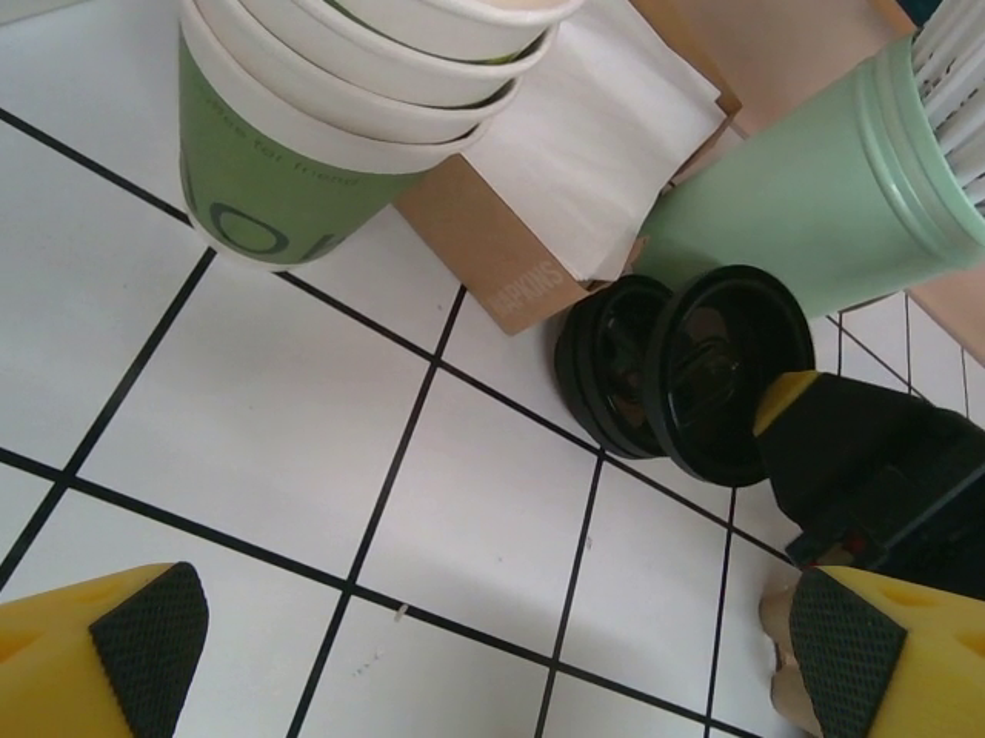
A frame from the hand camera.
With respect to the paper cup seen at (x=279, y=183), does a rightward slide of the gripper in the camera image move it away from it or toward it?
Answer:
away from it
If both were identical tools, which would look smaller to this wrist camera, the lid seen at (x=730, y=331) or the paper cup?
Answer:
the lid
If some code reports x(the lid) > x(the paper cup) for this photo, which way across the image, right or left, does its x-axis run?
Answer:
right
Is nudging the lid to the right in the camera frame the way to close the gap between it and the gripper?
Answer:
no
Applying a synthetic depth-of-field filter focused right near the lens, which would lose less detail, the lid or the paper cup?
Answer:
the paper cup
